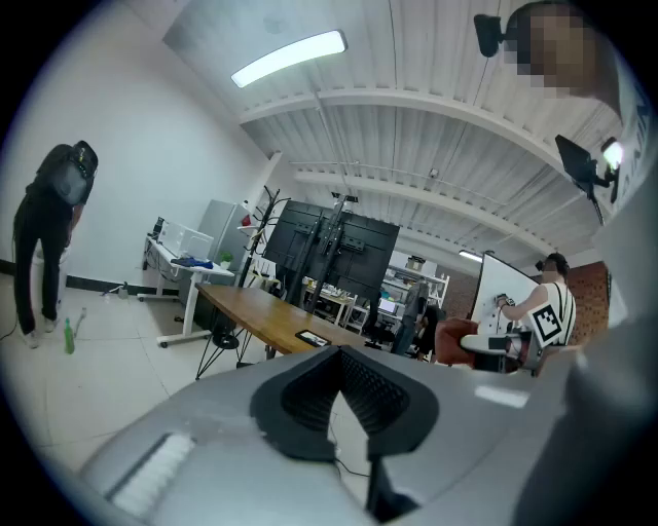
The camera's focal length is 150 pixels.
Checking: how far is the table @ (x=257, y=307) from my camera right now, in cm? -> It's about 83.9 cm away.
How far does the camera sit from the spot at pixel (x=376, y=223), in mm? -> Maybe 1310 mm.
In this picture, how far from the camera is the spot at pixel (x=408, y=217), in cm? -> I'd estimate 314.1 cm.
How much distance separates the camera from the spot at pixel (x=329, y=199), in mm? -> The camera is 3541 mm from the spot at pixel (x=329, y=199).
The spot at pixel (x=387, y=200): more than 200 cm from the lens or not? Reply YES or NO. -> YES
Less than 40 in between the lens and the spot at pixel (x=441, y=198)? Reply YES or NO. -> NO
